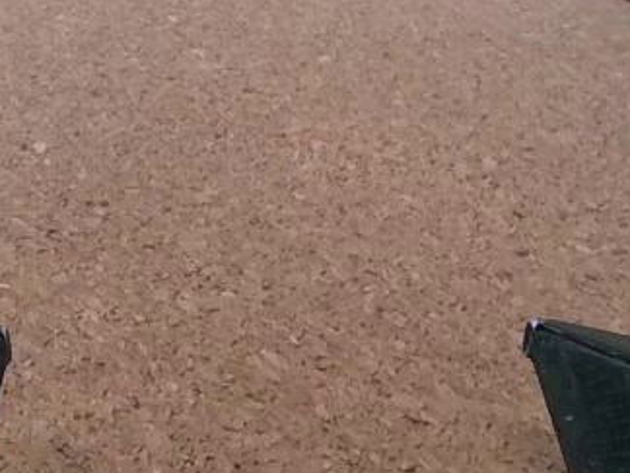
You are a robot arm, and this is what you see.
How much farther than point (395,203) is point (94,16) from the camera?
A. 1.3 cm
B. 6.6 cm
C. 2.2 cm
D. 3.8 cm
B

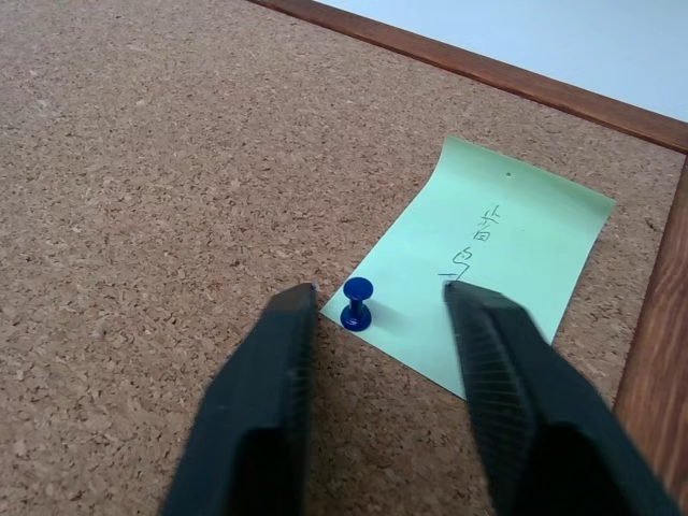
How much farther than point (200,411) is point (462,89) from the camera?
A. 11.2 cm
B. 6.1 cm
A

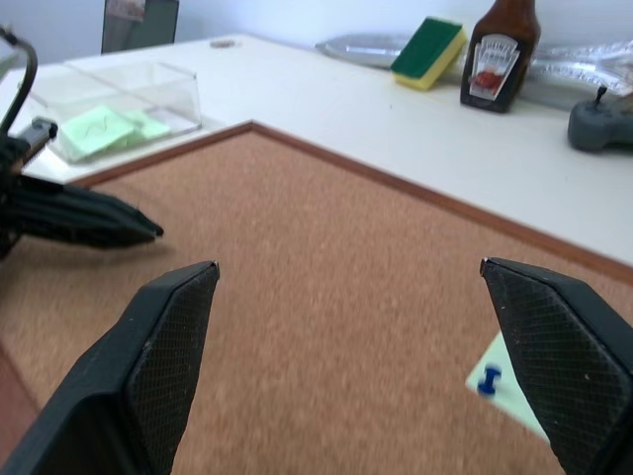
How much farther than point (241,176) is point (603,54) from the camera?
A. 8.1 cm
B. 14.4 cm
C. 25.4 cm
B

